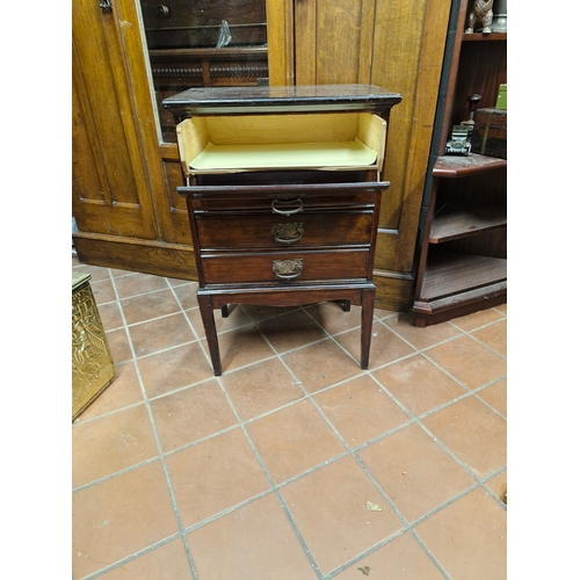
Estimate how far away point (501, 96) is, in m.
1.594
